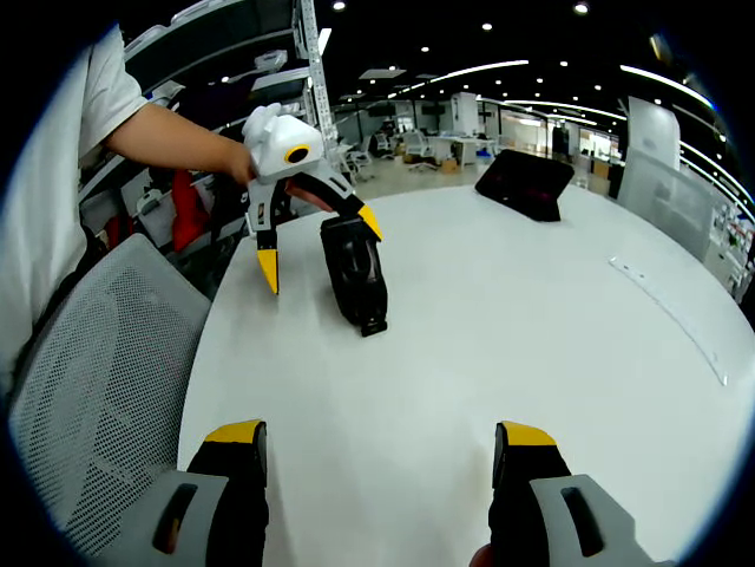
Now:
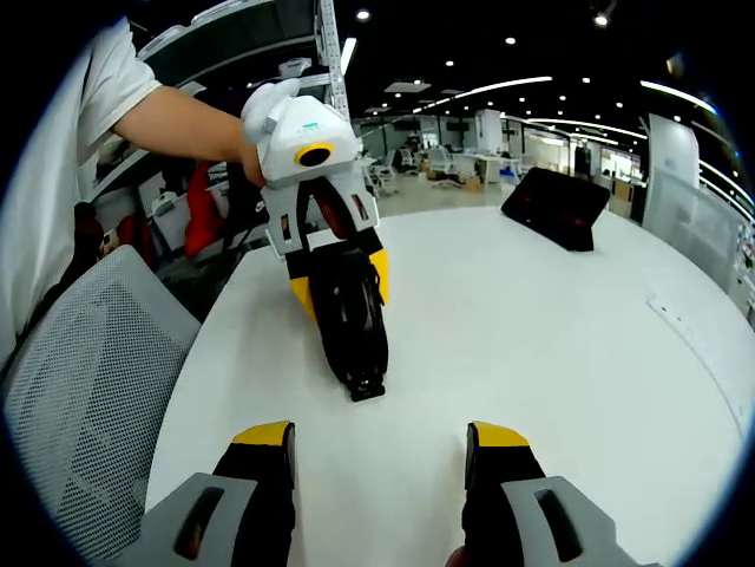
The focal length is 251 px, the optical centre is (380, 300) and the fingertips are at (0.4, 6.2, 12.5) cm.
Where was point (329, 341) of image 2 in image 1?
[342, 289]
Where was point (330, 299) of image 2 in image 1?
[342, 255]
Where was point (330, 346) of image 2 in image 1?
[343, 293]
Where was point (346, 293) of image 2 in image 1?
[355, 248]
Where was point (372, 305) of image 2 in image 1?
[373, 260]
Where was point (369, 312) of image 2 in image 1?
[372, 265]
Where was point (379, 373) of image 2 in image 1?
[381, 313]
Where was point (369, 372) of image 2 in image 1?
[375, 311]
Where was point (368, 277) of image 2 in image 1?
[369, 238]
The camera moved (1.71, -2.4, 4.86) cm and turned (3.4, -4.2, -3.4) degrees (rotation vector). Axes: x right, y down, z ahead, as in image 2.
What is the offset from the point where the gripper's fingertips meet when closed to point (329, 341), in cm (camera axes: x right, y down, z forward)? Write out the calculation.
Match in image 1: (342, 289)
Lens distortion: small
Corrected for the turn = (342, 289) rotated by (-3.4, 4.2, 3.4) degrees = (361, 302)
Disparity in y = 302 - 341 = -39 px
Pixels from centre = 302 - 300 = 2 px
Depth = (focal length · move down - pixels from centre · move ahead) / disparity = (251 · (-2.4) - 2 · 4.86) / (-39) = (-602.4 - 9.72) / (-39) = -612.12 / (-39) = 15.7 cm
Right of the camera ≈ -3.3 cm
Down from the camera ≈ 2.7 cm
From the fingertips = (right, down, depth) - fingertips = (-3.3, 2.7, 15.7) - (0.4, 6.2, 12.5) = (-3.7, -3.5, 3.2) cm
If I closed now, would that point be between the fingertips? no
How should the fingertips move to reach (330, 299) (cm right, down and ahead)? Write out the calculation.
Match in image 1: (342, 255)
Lens distortion: small
Corrected for the turn = (342, 255) rotated by (-3.4, 4.2, 3.4) degrees = (363, 269)
Disparity in x = 363 - 330 = 33 px
Pixels from centre = 363 - 380 = -17 px
Depth = (focal length · move right - pixels from centre · move ahead) / disparity = (251 · 1.71 - (-17) · 4.86) / 33 = (429.21 - (-82.62)) / 33 = 511.83 / 33 = 15.5 cm
Right of the camera = (x - centre x) · depth / focal length = (330 - 380) · 15.5 / 251 = -3.1 cm
Down from the camera = (y - centre y) · depth / focal length = (299 - 300) · 15.5 / 251 = -0.1 cm
From the fingertips = (right, down, depth) - fingertips = (-3.1, -0.1, 15.5) - (0.4, 6.2, 12.5) = (-3.5, -6.3, 3.0) cm
If I closed now, would that point be between the fingertips? no
